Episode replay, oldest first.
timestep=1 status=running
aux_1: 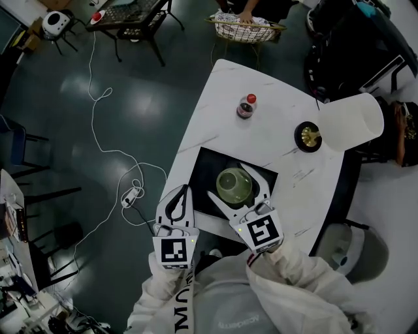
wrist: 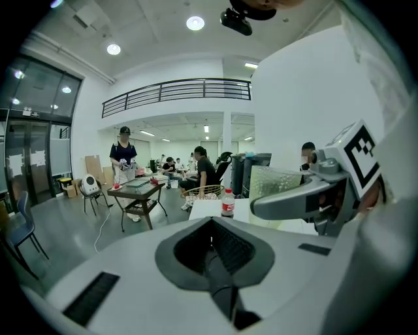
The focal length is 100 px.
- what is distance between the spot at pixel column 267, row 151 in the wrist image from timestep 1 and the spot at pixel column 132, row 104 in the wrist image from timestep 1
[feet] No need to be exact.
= 16
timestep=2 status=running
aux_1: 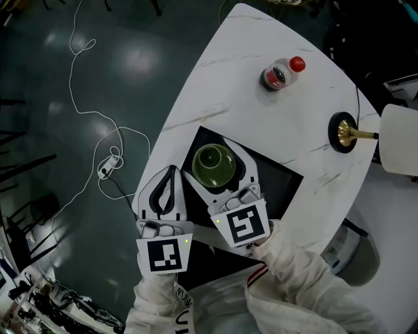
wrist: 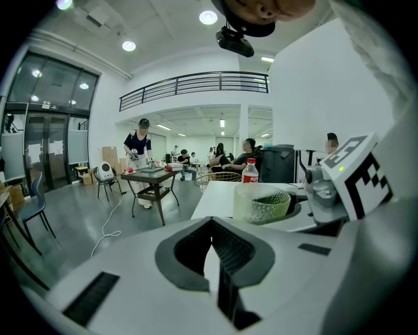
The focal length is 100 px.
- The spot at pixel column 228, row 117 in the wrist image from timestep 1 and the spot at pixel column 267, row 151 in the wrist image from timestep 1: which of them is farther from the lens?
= spot at pixel column 228, row 117 in the wrist image from timestep 1
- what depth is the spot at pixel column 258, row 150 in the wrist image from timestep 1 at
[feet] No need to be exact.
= 9
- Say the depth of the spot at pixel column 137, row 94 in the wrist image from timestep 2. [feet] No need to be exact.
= 10
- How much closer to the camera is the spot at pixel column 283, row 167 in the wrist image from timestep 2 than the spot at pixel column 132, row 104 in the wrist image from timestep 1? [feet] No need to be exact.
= 6
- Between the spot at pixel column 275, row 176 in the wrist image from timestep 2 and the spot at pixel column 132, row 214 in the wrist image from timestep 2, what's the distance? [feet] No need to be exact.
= 7
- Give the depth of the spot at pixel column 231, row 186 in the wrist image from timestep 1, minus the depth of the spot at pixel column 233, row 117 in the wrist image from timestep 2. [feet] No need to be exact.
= -5
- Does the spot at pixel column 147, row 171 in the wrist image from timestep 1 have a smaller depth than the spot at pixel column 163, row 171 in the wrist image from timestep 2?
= No
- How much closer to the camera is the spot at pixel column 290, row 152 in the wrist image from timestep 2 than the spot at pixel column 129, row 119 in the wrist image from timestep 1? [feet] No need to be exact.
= 6
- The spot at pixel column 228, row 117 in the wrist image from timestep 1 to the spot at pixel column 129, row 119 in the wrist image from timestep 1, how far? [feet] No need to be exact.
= 11
